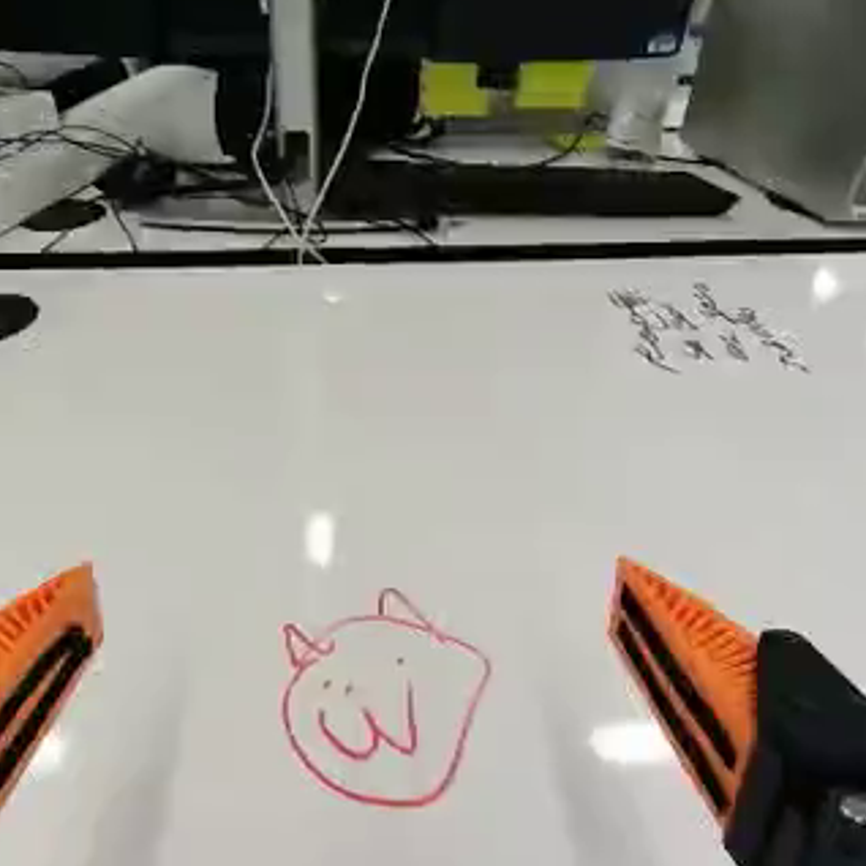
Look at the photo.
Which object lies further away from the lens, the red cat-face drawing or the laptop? The laptop
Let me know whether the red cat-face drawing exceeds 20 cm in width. No
